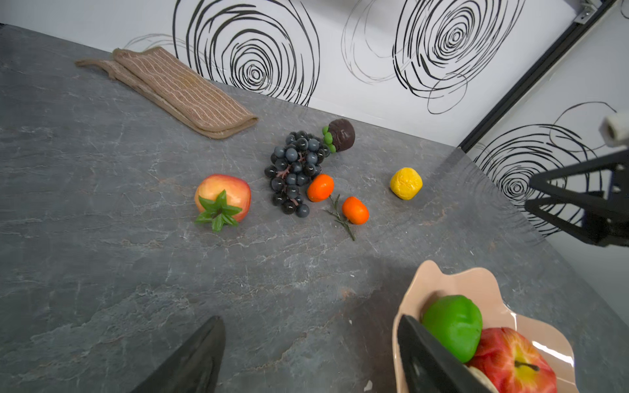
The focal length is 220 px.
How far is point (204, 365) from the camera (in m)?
0.077
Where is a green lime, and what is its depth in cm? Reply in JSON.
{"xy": [453, 318], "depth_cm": 21.7}
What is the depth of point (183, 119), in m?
0.349
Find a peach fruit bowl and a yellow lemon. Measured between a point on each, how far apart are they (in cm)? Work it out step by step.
Peach fruit bowl: at (475, 283), depth: about 27.4 cm
Yellow lemon: at (407, 183), depth: about 41.1 cm
Gap across the image: about 12.8 cm
Depth gap = 41.1 - 27.4 = 13.7 cm
Total distance = sqrt(gap across the image^2 + depth gap^2) = sqrt(12.8^2 + 13.7^2) = 18.7 cm
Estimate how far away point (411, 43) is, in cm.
54.6
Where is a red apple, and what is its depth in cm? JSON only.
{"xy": [507, 358], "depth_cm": 20.4}
